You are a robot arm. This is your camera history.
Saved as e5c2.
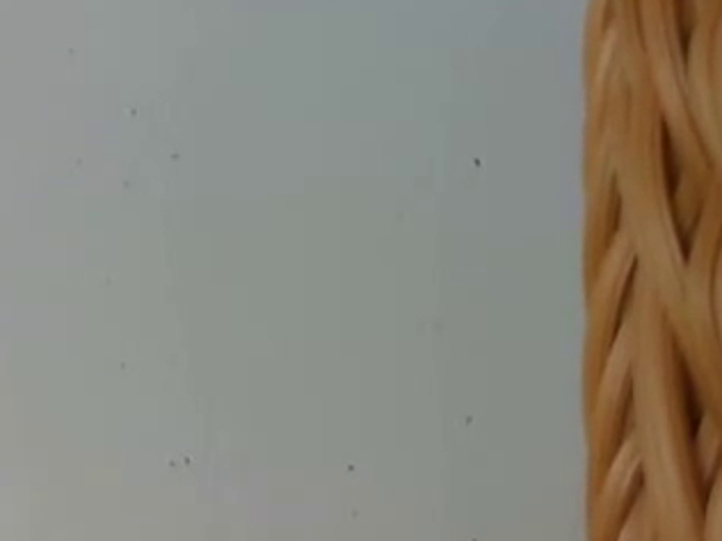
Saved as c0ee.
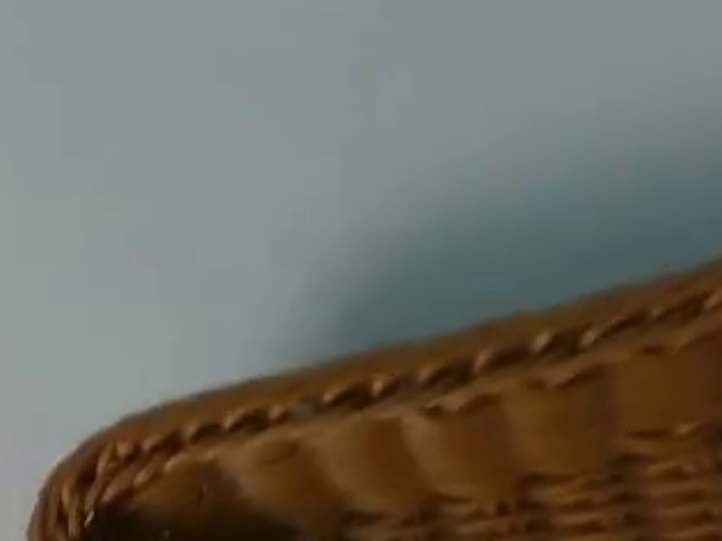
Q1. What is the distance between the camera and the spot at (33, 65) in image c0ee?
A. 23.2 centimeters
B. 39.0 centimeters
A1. B.

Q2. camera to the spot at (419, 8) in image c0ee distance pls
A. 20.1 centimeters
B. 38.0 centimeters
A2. B.

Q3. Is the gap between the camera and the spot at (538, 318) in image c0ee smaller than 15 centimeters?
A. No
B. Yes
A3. A.

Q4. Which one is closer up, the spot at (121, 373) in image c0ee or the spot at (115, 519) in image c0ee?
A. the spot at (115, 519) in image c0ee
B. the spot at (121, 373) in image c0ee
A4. A.

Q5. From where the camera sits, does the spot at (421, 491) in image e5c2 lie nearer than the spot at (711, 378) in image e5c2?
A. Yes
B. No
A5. B.

